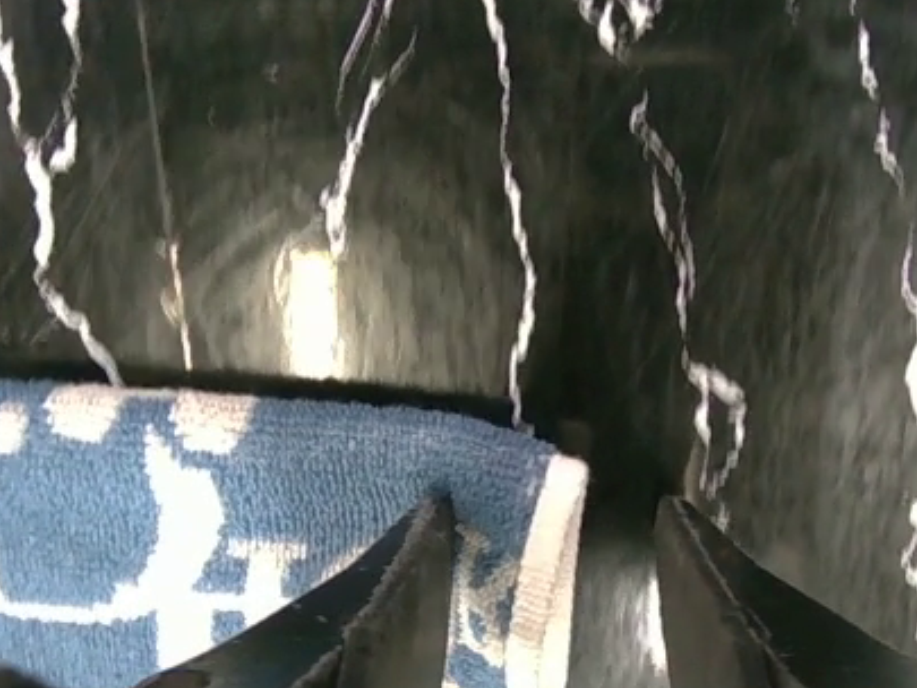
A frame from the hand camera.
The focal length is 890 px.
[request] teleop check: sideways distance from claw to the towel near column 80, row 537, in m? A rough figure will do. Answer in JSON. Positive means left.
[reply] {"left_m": 0.08}
